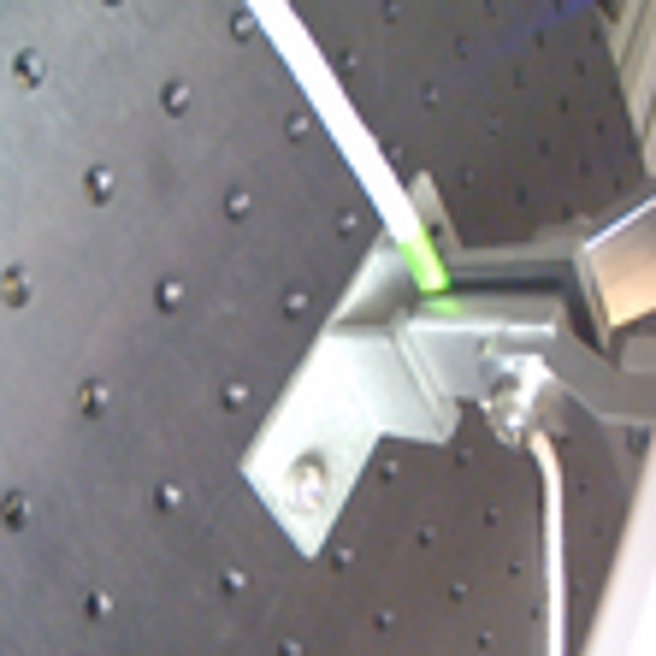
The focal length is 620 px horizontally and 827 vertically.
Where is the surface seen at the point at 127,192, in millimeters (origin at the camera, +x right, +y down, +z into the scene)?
(-44, -23, 131)

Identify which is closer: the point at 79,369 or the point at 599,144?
the point at 79,369

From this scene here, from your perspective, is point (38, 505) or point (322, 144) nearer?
point (38, 505)

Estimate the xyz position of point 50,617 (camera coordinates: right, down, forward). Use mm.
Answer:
(-59, 47, 119)

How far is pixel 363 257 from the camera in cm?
17.5

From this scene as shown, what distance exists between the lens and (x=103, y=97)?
0.127m

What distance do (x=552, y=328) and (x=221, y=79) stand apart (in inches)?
3.51

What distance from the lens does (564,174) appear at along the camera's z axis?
24.6cm

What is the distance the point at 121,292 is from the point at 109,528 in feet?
0.129

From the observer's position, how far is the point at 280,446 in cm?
15.3

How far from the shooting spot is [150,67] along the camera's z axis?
13.4cm

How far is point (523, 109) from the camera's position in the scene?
0.227 meters

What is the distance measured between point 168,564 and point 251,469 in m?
0.027

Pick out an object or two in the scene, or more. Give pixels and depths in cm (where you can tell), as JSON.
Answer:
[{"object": "grey clip", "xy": [381, 387], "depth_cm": 15.9}, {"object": "green band", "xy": [422, 251]}, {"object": "cable", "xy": [322, 73]}]

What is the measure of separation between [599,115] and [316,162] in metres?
0.173

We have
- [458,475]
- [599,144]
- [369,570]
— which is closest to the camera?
[369,570]

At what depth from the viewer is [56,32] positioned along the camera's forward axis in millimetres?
120

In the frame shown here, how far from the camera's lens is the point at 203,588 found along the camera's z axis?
14.3 cm
